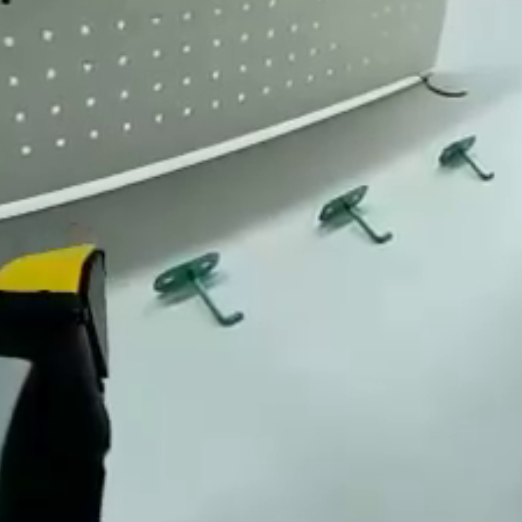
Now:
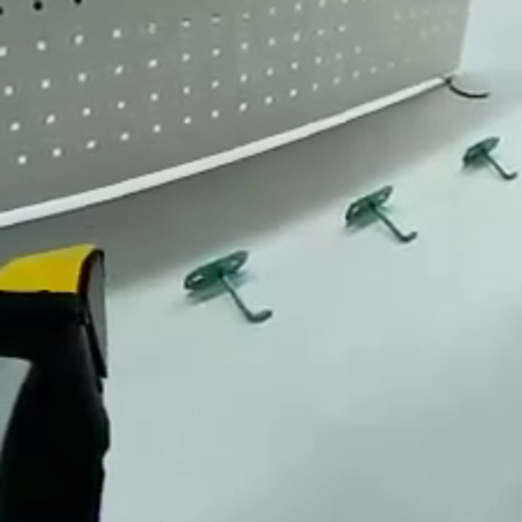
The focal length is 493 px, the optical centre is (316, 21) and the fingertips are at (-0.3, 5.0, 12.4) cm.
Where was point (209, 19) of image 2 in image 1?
[180, 15]
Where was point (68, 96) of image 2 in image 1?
[37, 93]
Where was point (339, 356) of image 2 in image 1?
[316, 360]
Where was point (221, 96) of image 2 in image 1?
[193, 93]
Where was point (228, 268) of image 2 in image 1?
[199, 270]
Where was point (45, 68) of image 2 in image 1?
[12, 65]
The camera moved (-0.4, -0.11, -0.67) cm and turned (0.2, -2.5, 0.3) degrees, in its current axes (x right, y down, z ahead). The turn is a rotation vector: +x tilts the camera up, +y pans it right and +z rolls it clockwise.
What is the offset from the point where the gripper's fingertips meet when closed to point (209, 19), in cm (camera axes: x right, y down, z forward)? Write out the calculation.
Same point in image 1: (180, 15)
Lens distortion: small
Corrected for the turn = (180, 15) rotated by (-0.2, 2.5, -0.3) degrees = (203, 17)
Shift in x = 203 - 209 = -6 px, too small to triangulate
Depth ≈ 34.8 cm
Right of the camera = (x - centre x) · depth / focal length = (209 - 316) · 34.8 / 493 = -7.6 cm
Down from the camera = (y - centre y) · depth / focal length = (19 - 21) · 34.8 / 493 = -0.1 cm
From the fingertips = (right, down, depth) - fingertips = (-7.6, -0.1, 34.8) - (-0.3, 5.0, 12.4) = (-7.3, -5.1, 22.4) cm
Between the fingers? no
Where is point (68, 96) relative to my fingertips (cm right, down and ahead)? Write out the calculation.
Same point in image 1: (37, 93)
Lens distortion: too large to triangulate
Depth ≈ 28.9 cm
Right of the camera ≈ -16.1 cm
Down from the camera ≈ 4.9 cm
From the fingertips = (right, down, depth) - fingertips = (-16.1, 4.9, 28.9) - (-0.3, 5.0, 12.4) = (-15.8, -0.1, 16.5) cm
Between the fingers? no
